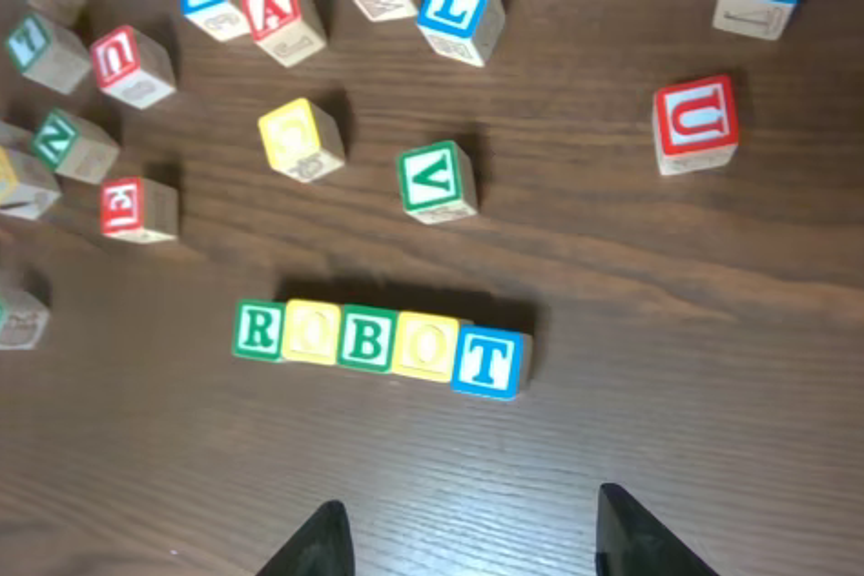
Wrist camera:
Imagine looking back at the camera from the far side of the scene. Would the red-framed cube at x=139, y=201 be on your left or right compared to the yellow cube at x=298, y=128? -> right
To widen the gap between the red-framed cube at x=139, y=201 and the yellow block at x=312, y=318 by moving only the yellow block at x=312, y=318, should it be shoved right or left in the image? -> right
Is the horizontal gap from the yellow cube at x=298, y=128 to the right edge bigger than half the image width? -> yes
